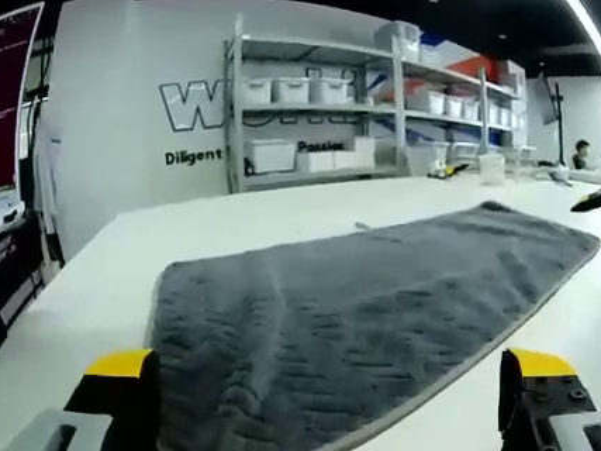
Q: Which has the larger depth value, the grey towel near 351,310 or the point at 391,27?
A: the point at 391,27
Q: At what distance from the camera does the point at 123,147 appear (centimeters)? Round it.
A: 225 cm
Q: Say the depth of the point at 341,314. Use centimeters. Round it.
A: 26 cm
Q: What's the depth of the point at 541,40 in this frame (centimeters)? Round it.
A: 274 cm
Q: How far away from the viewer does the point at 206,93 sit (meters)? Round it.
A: 2.49 m
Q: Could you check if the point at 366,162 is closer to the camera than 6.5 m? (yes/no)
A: yes
